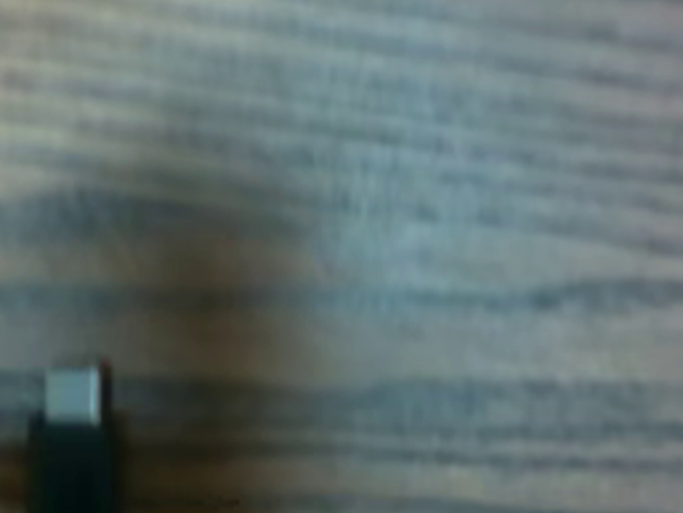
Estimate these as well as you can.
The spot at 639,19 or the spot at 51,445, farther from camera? the spot at 639,19
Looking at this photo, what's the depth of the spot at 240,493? 11.6 centimeters
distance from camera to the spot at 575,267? 12.4 centimeters
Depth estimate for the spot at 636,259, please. 12.5 centimeters
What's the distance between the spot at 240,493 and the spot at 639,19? 8.2 centimeters
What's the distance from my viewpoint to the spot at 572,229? 12.4 centimeters
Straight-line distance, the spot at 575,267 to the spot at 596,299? 0.5 centimeters
